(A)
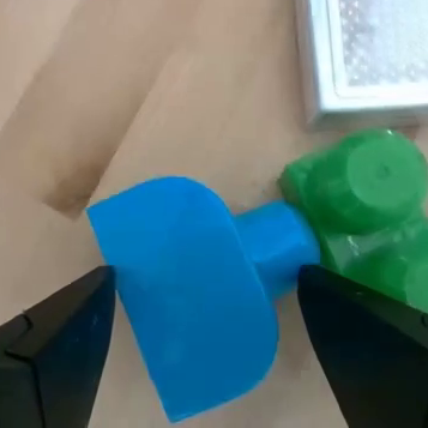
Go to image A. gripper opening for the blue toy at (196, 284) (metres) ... 0.057
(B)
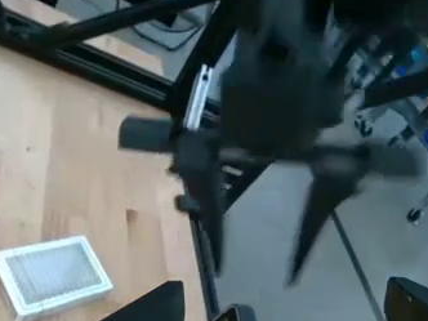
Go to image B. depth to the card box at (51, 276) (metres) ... 0.378
